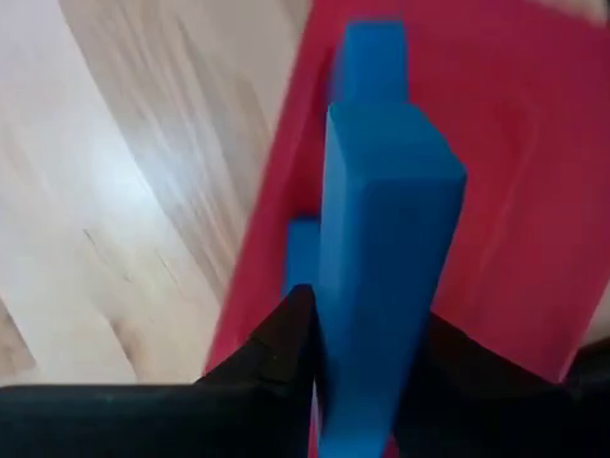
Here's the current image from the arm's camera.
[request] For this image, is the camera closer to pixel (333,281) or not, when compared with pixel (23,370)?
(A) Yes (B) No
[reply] (A)
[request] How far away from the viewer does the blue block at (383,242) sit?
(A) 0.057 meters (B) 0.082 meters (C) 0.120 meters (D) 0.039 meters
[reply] (A)
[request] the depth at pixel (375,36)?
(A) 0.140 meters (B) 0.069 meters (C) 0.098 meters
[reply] (C)
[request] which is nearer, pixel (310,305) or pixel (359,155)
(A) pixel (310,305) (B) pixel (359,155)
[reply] (B)
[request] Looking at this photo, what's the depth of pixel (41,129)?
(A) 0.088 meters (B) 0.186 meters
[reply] (B)
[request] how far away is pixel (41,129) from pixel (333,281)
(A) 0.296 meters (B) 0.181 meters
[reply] (B)
